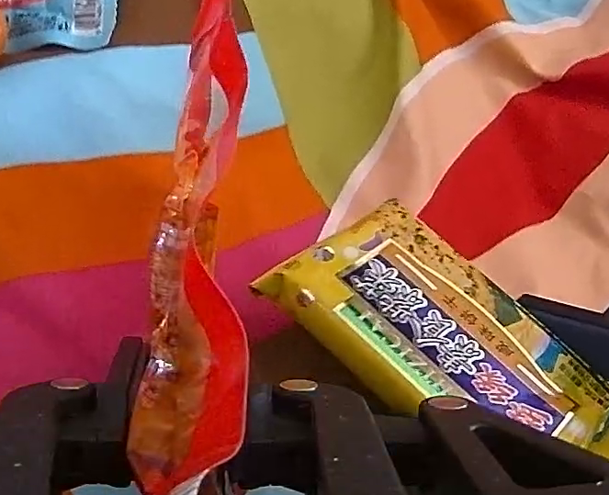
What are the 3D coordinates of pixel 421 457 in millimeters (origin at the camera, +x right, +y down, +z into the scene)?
(18, 31, 97)

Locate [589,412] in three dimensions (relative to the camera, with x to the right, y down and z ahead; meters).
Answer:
(0.078, 0.045, 0.172)

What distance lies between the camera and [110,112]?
0.23 meters

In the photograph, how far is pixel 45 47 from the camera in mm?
233

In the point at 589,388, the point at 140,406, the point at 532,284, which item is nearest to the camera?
the point at 140,406

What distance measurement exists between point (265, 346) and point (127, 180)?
0.231 feet

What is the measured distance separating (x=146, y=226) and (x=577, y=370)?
137 mm

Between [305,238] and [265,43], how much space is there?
84mm

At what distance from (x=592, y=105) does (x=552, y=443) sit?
257 mm

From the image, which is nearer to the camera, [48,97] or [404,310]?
[404,310]

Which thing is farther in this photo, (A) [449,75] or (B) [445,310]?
(A) [449,75]

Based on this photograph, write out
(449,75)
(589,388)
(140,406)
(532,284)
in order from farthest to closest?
(449,75) > (532,284) > (589,388) > (140,406)

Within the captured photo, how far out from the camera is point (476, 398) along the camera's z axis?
16.8 cm

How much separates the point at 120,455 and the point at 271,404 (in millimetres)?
26

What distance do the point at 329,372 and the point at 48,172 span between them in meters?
0.11

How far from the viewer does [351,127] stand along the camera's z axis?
277 mm

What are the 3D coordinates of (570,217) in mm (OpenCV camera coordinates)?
(114, -11, 276)

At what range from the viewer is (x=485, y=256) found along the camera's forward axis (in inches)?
9.74

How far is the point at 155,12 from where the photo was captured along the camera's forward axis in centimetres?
25.2

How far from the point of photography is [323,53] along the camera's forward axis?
0.925 feet

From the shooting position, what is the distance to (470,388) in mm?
170

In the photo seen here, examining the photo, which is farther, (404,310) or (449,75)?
(449,75)

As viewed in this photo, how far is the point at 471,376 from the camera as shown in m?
0.17
